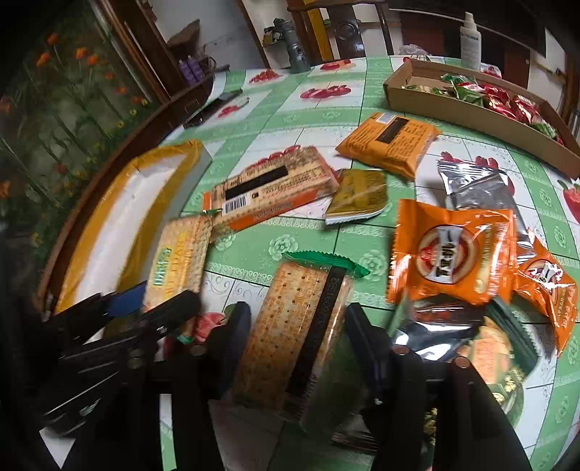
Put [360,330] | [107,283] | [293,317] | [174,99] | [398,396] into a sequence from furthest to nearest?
[174,99]
[107,283]
[293,317]
[360,330]
[398,396]

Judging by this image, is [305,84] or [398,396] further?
[305,84]

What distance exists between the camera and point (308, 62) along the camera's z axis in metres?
0.404

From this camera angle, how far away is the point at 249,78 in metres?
0.471

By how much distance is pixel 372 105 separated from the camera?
9.69 inches

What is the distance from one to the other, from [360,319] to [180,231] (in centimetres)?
14.9

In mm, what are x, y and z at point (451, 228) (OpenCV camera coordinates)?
(89, -12, 105)

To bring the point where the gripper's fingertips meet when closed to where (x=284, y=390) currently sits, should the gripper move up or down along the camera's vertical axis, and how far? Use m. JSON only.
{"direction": "down", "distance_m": 0.034}

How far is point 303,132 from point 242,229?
5.78 inches

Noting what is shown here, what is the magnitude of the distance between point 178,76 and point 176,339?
1.655 metres

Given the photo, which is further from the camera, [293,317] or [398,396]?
[293,317]

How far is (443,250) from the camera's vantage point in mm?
107

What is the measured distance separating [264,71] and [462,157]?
1.828ft

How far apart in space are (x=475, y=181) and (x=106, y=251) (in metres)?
0.452

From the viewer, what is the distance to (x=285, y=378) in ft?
0.324

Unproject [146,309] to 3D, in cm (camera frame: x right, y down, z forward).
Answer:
(-11.7, 4.7, 14.2)

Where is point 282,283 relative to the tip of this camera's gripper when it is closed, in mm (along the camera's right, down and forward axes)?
(-9, -17, -1)

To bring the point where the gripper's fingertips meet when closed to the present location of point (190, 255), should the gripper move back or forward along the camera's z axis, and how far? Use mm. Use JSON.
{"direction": "forward", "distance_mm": 22}

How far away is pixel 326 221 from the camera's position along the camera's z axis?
0.160m

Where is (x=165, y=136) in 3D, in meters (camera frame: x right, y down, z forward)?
(-0.788, -0.681, 1.052)

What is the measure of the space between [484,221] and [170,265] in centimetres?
21.5

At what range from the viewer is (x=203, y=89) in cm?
110.3

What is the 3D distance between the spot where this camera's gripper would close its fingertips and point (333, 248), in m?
0.051

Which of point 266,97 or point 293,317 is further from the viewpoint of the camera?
point 266,97

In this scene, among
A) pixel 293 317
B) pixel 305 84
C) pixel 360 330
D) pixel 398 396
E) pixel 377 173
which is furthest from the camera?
pixel 305 84

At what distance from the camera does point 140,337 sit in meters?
0.088

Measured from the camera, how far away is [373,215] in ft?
0.495
